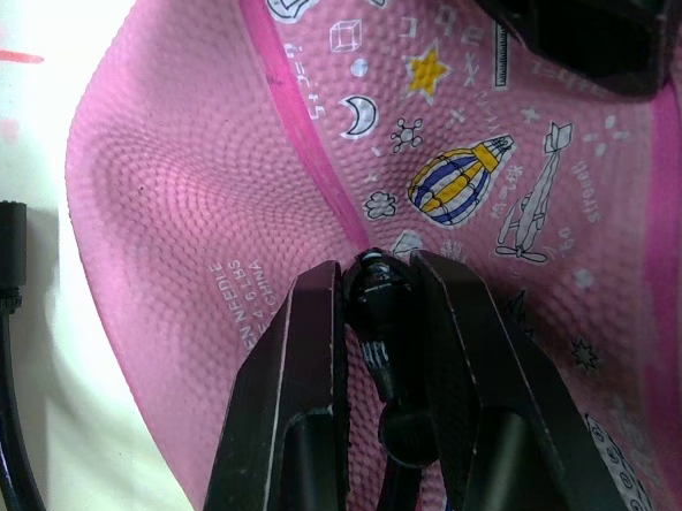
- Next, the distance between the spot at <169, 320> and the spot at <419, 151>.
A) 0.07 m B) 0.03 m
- A
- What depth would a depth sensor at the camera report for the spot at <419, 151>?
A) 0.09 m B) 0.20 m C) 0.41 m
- A
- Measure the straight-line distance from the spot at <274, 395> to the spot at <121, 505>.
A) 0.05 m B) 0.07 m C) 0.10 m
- C
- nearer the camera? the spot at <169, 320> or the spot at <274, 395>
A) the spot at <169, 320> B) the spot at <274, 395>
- B
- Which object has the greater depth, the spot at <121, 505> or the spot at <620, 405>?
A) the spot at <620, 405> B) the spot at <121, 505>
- B
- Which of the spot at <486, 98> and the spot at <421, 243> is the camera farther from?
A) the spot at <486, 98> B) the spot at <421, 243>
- B
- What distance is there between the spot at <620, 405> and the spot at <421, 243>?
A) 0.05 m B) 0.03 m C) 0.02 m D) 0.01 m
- A
